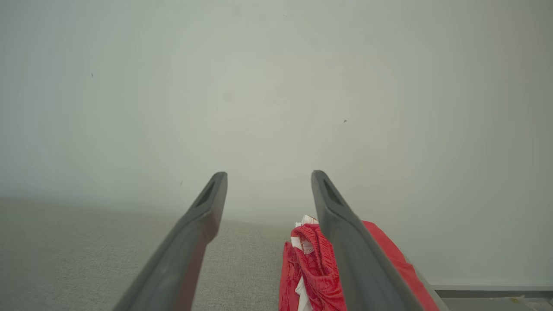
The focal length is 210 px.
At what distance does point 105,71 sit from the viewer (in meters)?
0.454

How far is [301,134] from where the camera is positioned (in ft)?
1.664

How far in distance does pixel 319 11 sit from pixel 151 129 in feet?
1.488

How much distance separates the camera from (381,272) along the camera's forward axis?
6.1 cm

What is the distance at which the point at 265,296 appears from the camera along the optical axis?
0.861 feet

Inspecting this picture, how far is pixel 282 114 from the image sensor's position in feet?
1.613

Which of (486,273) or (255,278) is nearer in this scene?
(255,278)

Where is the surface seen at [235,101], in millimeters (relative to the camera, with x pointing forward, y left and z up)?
(481, 97, 161)

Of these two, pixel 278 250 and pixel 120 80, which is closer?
pixel 278 250

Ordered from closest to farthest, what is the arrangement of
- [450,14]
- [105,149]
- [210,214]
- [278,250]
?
[210,214] → [278,250] → [450,14] → [105,149]

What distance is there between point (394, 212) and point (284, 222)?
0.298 metres

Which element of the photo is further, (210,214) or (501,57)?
(501,57)

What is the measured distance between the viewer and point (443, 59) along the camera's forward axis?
0.452 metres

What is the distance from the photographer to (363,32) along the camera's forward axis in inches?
17.20

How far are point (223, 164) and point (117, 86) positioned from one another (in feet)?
0.963

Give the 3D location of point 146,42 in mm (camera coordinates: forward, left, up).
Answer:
(439, 280, 276)

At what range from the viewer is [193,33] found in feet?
1.431

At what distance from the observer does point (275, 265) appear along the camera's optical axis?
0.314m

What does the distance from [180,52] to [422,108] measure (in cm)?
55.7

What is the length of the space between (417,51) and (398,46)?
44mm

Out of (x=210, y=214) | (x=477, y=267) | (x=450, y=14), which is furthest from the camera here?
(x=477, y=267)

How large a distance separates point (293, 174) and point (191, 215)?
46.6 cm

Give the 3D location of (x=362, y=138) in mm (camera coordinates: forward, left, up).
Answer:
(509, -205, 81)
